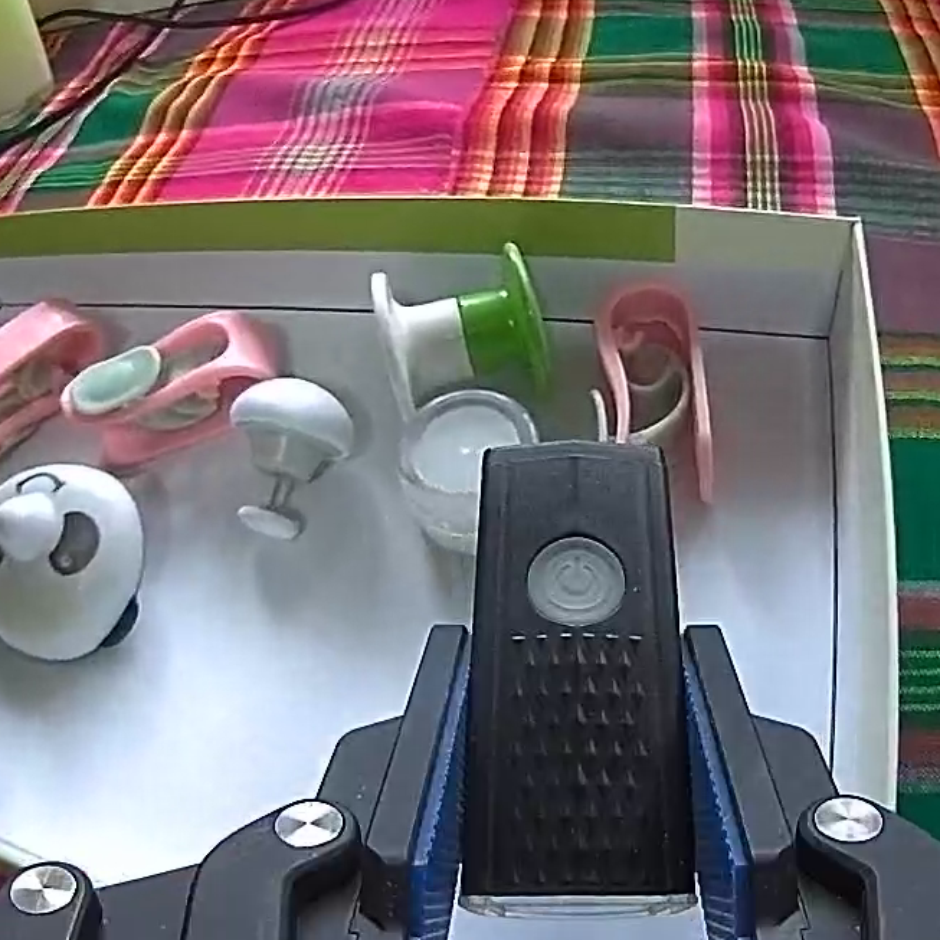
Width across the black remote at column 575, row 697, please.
2.6 cm
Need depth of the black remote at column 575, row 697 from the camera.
10.5 cm
